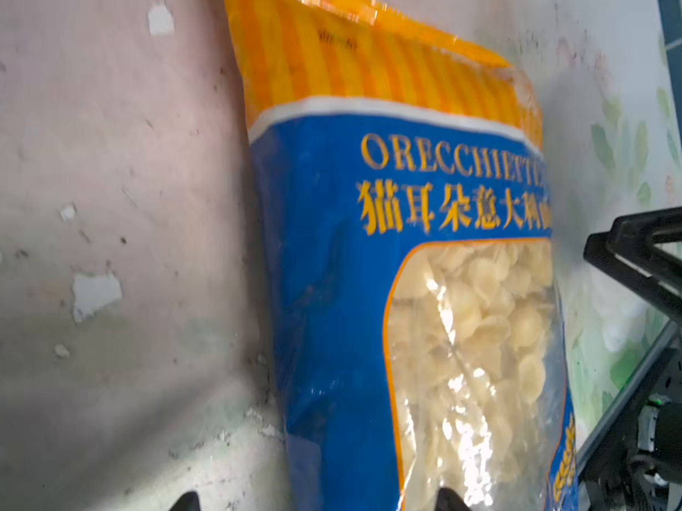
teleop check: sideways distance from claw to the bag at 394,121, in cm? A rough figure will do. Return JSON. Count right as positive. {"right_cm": 3}
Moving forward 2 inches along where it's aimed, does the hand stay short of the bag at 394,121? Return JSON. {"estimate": true}
